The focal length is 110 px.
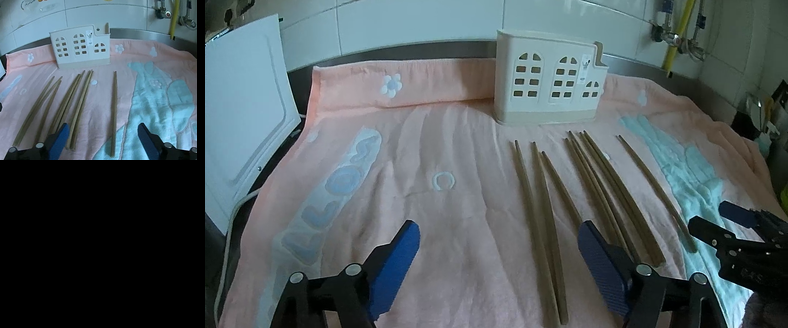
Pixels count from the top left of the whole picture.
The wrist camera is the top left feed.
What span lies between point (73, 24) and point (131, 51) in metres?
0.27

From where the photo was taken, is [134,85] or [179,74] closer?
[134,85]

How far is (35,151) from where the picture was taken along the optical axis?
54mm

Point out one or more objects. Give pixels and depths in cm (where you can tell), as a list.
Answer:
- yellow hose [175, 6]
- lone chopstick [114, 110]: 19.7 cm

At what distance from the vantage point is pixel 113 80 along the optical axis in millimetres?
284

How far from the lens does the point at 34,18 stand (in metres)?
0.37

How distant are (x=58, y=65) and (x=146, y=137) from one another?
0.36 m

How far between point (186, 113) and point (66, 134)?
0.774ft

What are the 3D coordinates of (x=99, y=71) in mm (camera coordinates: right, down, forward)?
(3, -27, 331)

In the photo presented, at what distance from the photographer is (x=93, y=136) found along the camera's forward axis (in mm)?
154

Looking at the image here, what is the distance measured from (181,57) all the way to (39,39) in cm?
65.8

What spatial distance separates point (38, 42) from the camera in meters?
0.42

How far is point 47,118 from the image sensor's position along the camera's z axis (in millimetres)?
191

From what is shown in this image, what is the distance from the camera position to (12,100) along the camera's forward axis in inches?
9.79

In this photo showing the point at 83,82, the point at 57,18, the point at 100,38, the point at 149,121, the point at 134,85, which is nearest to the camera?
the point at 149,121

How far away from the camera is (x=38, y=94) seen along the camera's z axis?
0.26m

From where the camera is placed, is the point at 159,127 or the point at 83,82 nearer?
the point at 159,127

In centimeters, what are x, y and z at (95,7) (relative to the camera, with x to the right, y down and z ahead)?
(-1.3, -29.8, 35.2)
